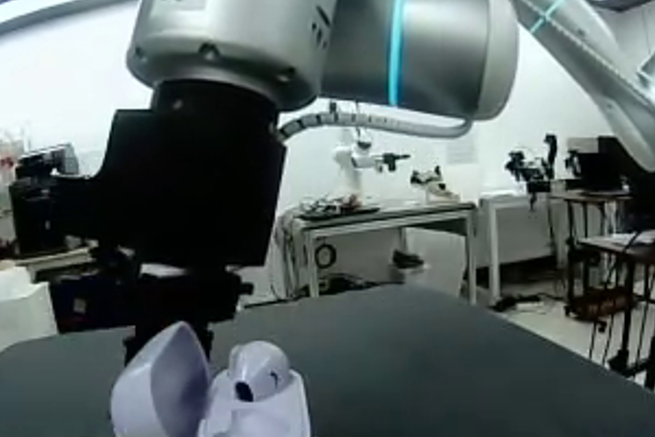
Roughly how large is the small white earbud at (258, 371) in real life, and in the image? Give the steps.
Real size: about 1.5 cm
Edge pixels: (228, 371), (289, 371)
Size in the image = 289 - 228 = 61 px
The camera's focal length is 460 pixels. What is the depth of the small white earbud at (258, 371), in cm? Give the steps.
Depth = focal length * real size / size in the image = 460 * 1.5 / 61 = 11.3 cm
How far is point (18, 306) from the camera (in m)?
1.954
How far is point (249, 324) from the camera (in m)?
0.624
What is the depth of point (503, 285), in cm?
318.2
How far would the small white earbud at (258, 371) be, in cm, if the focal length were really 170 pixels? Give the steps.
Depth = focal length * real size / size in the image = 170 * 1.5 / 61 = 4.2 cm
